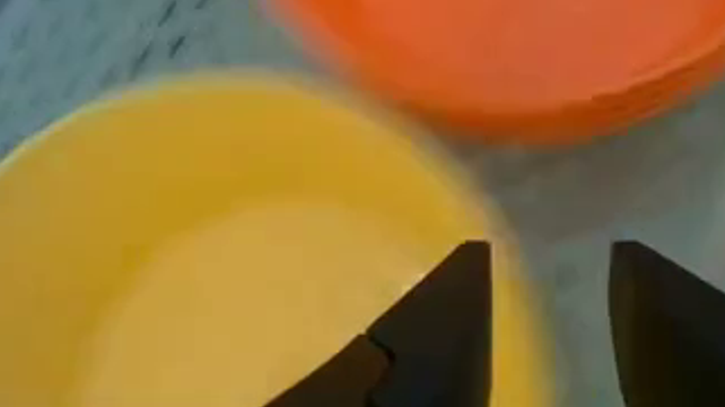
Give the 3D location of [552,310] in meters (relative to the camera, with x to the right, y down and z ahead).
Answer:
(0.080, 0.045, 0.301)

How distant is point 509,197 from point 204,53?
168mm

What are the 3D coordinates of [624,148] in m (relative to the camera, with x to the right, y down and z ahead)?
(0.114, -0.024, 0.305)

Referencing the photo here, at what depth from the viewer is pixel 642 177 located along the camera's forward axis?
300 mm

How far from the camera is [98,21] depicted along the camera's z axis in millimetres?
392

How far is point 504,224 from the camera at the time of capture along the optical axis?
0.315 metres

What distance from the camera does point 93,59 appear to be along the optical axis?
387mm

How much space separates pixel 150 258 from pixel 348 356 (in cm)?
11.7

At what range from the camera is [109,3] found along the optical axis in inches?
15.48

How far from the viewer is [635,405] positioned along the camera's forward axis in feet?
0.297

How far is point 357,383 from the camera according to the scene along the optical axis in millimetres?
67

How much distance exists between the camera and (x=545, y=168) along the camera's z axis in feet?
1.031

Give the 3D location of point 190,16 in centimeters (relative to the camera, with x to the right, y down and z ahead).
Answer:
(-8.4, -9.4, 38.0)

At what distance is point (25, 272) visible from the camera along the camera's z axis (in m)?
0.174

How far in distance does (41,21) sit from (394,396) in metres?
0.396
